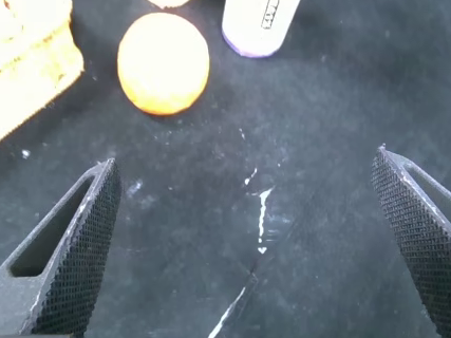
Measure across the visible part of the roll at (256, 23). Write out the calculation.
Physical size ≈ 6.5 cm
Edge pixels: (222, 23), (290, 23)
Size in the image = 290 − 222 = 68 px
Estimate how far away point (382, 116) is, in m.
0.34
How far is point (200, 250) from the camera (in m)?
0.26
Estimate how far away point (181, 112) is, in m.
0.30
